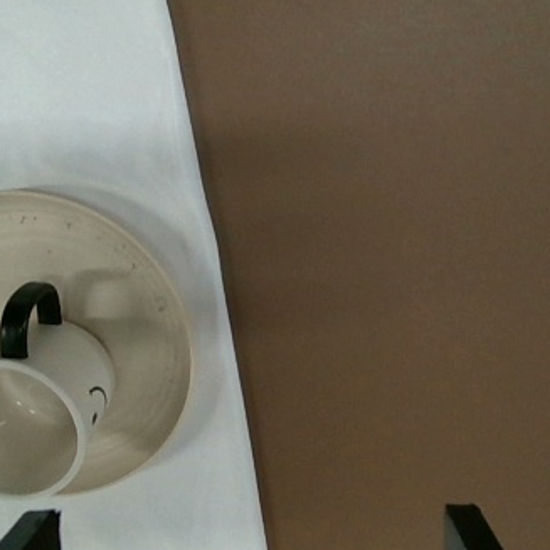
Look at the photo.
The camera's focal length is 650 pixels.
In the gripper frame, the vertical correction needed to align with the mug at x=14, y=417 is 78 mm down.
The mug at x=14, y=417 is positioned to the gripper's left.
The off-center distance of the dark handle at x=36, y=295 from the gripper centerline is 150 mm to the left.
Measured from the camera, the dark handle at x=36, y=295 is 407 mm away.
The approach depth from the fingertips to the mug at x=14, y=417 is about 312 mm.
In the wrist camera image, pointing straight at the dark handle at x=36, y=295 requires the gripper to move up.
